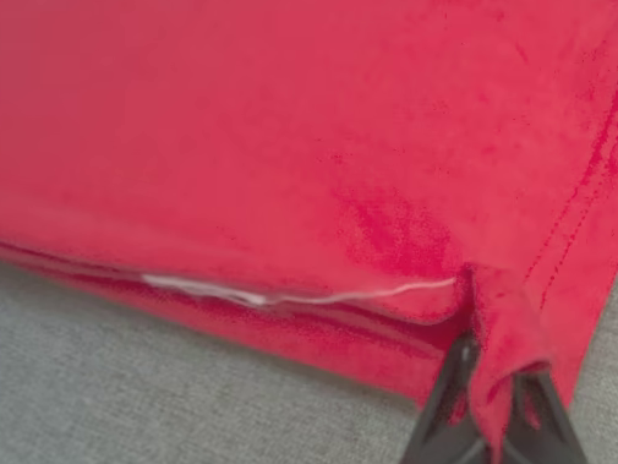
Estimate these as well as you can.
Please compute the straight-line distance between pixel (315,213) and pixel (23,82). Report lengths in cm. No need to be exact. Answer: Just about 13 centimetres.
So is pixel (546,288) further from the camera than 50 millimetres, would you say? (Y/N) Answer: Y
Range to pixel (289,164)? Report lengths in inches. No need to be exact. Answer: The depth is 7 inches.
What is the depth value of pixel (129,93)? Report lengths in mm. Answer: 219 millimetres from the camera.
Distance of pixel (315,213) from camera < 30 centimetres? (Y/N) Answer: Y
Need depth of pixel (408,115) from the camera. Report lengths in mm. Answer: Pixel (408,115) sits about 172 millimetres away.
